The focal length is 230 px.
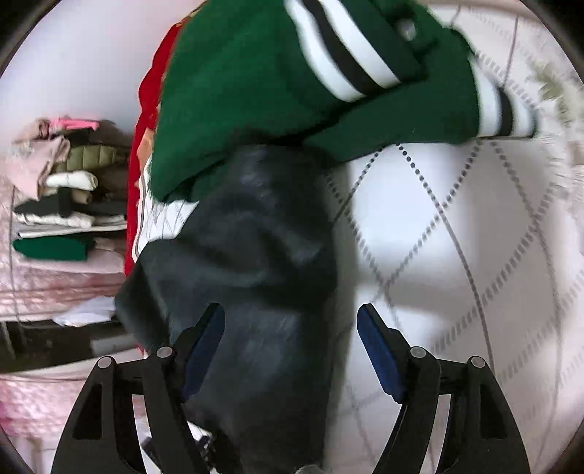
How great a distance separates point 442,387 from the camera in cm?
4.8

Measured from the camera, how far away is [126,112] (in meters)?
0.96

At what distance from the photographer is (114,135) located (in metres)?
1.16

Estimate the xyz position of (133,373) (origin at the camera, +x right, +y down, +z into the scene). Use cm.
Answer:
(-5.3, 4.3, 5.3)

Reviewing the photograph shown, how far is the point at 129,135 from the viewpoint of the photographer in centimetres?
123.6

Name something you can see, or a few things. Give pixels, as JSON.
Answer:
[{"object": "pink quilt", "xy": [54, 283]}, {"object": "dotted cloth", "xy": [456, 237]}]

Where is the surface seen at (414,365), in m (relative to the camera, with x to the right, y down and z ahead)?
(0.039, 0.038, 0.056)

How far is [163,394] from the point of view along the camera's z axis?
0.141 ft

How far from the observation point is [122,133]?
1179 mm

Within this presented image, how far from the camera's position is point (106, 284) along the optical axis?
123.8 cm

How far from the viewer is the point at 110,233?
111.0 centimetres
